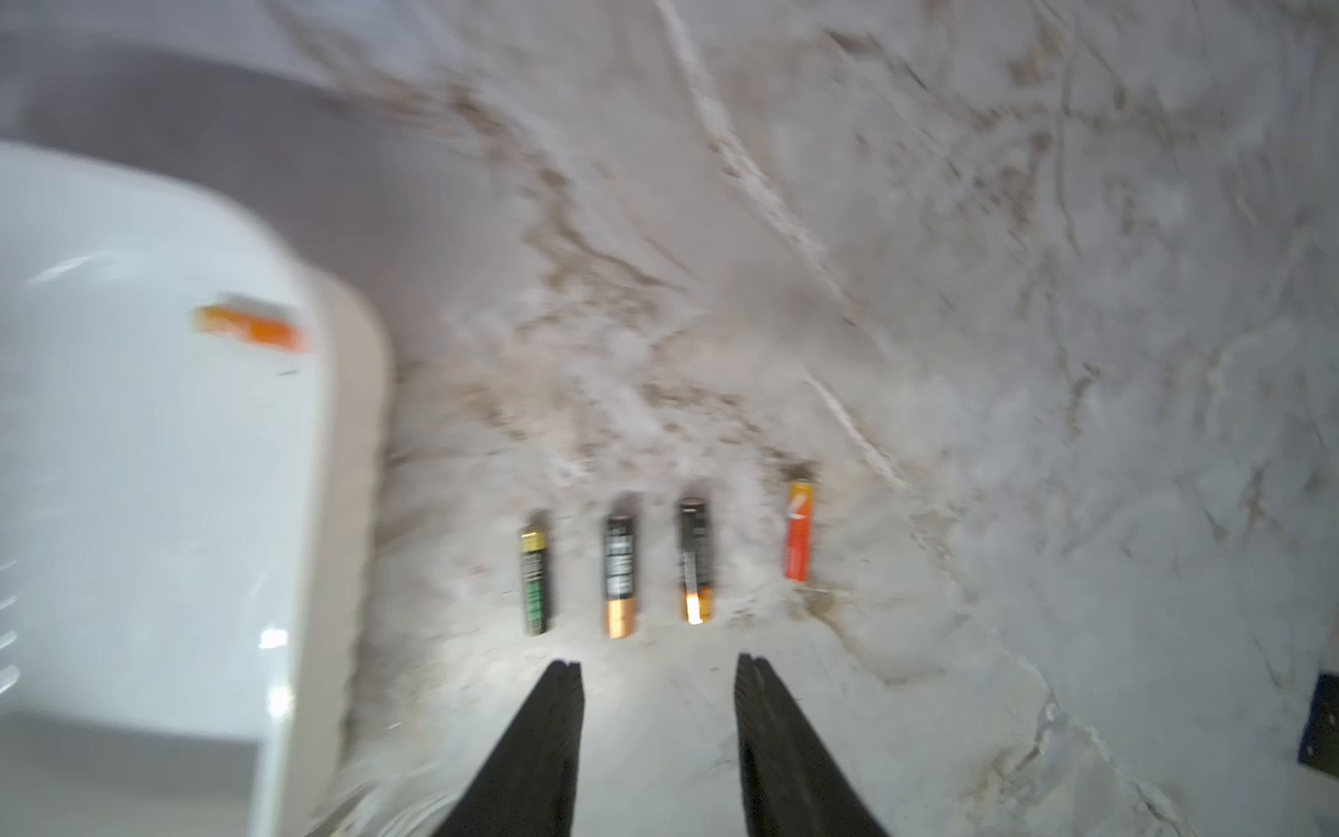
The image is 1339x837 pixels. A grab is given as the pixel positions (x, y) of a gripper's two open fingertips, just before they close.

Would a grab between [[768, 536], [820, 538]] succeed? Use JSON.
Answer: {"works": true}

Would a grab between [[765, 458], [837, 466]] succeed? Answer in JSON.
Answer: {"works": false, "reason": "misses"}

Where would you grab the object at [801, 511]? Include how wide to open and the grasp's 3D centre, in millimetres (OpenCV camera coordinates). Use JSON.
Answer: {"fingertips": [[761, 527], [826, 527]], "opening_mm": 31, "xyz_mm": [61, 48, 216]}

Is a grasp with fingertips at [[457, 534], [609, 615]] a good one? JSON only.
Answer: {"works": false, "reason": "blocked"}

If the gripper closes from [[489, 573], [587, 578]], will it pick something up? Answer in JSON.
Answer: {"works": true}

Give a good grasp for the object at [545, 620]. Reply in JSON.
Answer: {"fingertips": [[504, 578], [573, 573]]}

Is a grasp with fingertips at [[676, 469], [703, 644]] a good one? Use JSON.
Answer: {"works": true}

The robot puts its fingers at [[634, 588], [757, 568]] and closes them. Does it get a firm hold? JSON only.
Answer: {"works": false, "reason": "blocked"}

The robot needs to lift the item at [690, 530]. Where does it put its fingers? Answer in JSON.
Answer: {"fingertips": [[683, 465], [703, 648]]}

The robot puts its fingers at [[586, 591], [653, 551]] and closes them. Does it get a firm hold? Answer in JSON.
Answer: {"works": true}

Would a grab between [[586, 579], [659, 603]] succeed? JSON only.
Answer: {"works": true}

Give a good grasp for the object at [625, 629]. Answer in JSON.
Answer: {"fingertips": [[584, 573], [658, 568]]}

